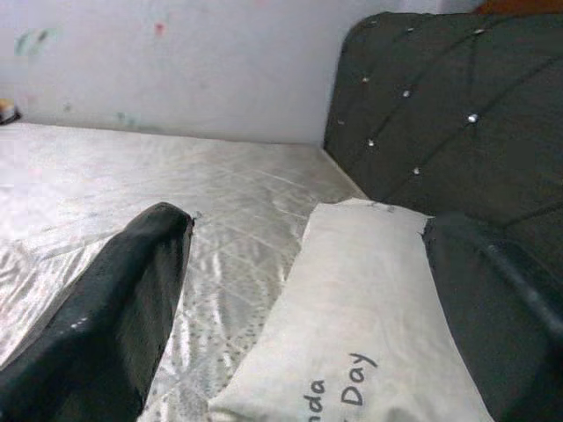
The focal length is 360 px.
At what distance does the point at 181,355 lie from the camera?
0.523m

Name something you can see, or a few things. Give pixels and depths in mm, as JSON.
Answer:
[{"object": "pillow", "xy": [369, 300], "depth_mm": 474}]

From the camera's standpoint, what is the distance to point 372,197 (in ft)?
3.590

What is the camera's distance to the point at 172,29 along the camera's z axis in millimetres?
1234

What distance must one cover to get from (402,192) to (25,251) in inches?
34.03

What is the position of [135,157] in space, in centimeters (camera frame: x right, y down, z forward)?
(-46.6, -15.9, 113.3)

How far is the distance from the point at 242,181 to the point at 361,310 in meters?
0.707

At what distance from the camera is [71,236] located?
733mm

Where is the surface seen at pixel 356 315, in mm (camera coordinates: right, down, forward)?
(95, 136, 452)

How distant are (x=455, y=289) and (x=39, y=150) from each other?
4.150 feet

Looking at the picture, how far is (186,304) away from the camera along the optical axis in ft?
2.011

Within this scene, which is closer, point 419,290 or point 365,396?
point 365,396

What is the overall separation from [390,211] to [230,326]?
38.4 centimetres

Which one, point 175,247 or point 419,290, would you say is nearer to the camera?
point 175,247

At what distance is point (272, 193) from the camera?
3.443 feet

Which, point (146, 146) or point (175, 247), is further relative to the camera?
point (146, 146)

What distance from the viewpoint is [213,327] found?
1.901 ft

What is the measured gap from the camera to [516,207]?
0.636 m
